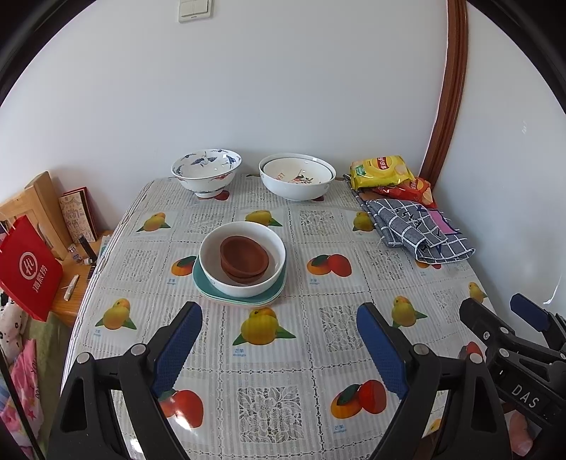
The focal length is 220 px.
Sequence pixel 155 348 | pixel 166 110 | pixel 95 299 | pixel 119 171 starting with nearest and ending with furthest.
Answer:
pixel 155 348 < pixel 95 299 < pixel 166 110 < pixel 119 171

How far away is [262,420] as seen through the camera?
0.666 ft

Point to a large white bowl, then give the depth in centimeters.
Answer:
[297, 175], 59.7 centimeters

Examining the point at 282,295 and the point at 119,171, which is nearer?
the point at 282,295

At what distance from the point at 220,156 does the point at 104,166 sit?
430 mm

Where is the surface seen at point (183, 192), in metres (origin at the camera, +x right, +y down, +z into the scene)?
(-0.260, -0.147, 0.539)

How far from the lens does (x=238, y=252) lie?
0.315 meters

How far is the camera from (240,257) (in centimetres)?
31.2

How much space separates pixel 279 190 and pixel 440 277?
41.6 cm

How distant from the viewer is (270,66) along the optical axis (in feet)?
1.409

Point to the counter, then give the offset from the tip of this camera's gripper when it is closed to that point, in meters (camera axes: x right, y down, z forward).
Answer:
[353,353], offset (0.105, 0.118, 0.142)

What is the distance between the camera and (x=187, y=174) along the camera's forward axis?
0.528m

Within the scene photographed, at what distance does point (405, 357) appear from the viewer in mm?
66

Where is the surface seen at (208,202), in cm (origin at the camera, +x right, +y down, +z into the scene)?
(-17.4, -10.9, 51.0)

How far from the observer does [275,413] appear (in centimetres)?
21.1

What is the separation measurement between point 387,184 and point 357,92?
0.962ft

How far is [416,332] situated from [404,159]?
2.037ft

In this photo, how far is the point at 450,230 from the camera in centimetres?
44.5

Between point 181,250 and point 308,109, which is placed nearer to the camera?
point 181,250

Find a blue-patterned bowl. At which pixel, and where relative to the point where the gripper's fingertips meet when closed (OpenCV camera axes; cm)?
(207, 171), offset (-20.2, -24.4, 43.3)
